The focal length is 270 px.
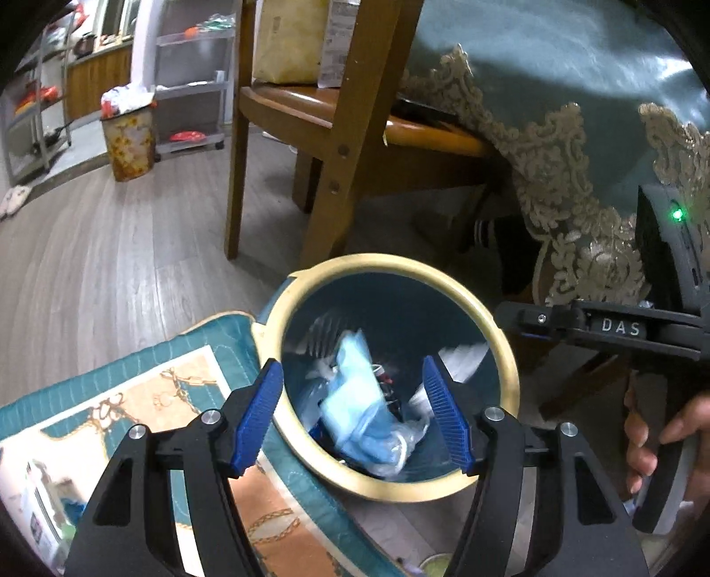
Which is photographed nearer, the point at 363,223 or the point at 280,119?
the point at 280,119

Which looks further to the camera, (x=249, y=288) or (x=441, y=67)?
(x=249, y=288)

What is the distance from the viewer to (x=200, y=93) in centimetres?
82.2

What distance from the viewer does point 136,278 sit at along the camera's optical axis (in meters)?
0.495

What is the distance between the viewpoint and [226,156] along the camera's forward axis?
0.960 m

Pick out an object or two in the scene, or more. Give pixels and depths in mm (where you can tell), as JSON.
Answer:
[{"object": "white crumpled tissue", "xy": [462, 357], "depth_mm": 321}, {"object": "crumpled light-blue face mask", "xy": [355, 400]}, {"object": "brown wooden chair", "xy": [337, 133], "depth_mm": 214}, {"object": "clear plastic wrapper", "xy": [406, 437]}, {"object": "grey wooden floor", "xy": [111, 266]}]

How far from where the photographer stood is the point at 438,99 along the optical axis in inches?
12.08

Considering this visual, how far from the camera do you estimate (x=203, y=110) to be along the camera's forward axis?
0.902 m

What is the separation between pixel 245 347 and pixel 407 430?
21.6 cm

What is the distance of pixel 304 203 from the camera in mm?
771

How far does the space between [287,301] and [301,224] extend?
55.9 cm

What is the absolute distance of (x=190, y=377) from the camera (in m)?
0.196

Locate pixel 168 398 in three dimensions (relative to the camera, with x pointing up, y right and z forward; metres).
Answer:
(-0.090, -0.158, 0.180)

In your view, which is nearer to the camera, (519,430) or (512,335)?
(519,430)

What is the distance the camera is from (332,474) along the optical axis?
0.155m

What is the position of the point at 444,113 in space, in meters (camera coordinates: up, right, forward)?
(0.193, 0.096, 0.239)

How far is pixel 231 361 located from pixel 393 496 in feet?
0.565

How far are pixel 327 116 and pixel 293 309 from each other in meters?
0.191
